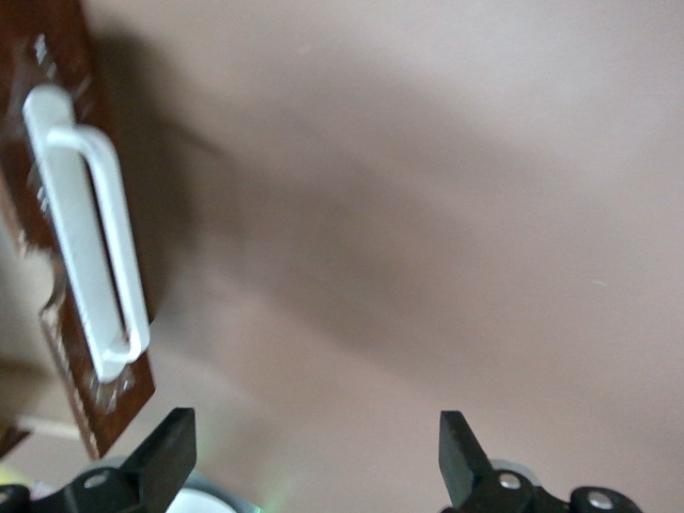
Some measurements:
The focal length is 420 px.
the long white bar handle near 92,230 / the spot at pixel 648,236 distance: 46.0 cm.
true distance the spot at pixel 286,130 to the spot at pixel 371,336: 23.6 cm.
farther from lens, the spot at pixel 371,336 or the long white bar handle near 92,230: The spot at pixel 371,336.
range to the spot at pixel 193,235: 45.1 cm.
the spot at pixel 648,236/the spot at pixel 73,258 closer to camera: The spot at pixel 73,258.
